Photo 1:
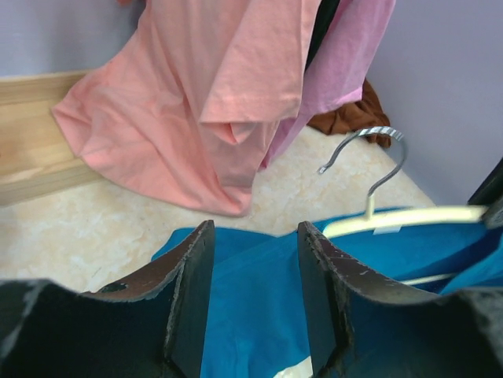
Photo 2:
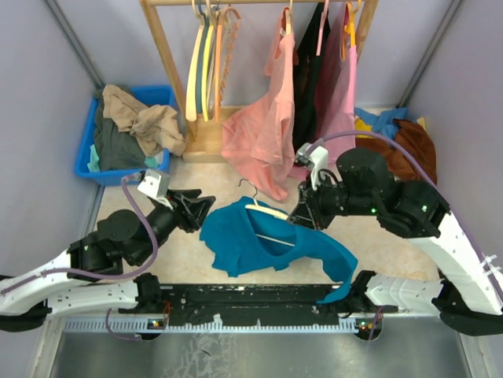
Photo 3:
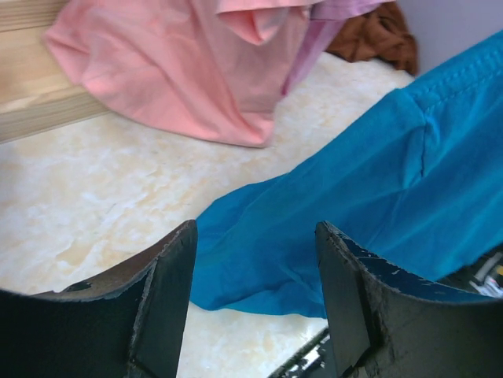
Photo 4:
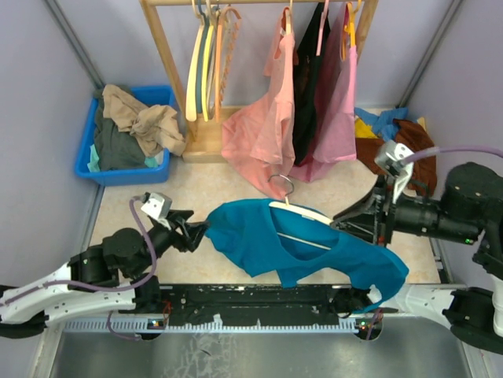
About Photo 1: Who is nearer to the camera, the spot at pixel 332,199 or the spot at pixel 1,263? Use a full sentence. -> Between the spot at pixel 332,199 and the spot at pixel 1,263, the lens is nearest to the spot at pixel 1,263.
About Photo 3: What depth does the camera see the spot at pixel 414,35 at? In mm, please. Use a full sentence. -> The spot at pixel 414,35 is at a depth of 754 mm.
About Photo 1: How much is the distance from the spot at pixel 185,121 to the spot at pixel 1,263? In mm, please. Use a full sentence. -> Measured point to point, the spot at pixel 185,121 and the spot at pixel 1,263 are 348 mm apart.
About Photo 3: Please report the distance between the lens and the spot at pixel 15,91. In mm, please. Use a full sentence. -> The spot at pixel 15,91 sits 458 mm from the camera.
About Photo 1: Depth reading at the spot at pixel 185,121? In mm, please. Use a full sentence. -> In camera coordinates, the spot at pixel 185,121 has a depth of 560 mm.
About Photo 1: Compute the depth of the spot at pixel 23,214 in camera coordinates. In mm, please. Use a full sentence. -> The spot at pixel 23,214 has a depth from the camera of 464 mm.
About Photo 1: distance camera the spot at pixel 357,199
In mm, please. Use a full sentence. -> The spot at pixel 357,199 appears at a camera distance of 683 mm.
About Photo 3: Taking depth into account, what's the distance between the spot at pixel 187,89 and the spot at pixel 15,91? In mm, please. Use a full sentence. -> A straight line from the spot at pixel 187,89 to the spot at pixel 15,91 would be 256 mm long.
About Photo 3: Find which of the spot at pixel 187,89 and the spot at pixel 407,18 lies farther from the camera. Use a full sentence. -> In terms of distance to the camera, between the spot at pixel 187,89 and the spot at pixel 407,18 the larger belongs to the spot at pixel 407,18.
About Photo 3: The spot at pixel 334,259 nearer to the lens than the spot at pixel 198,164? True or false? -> True
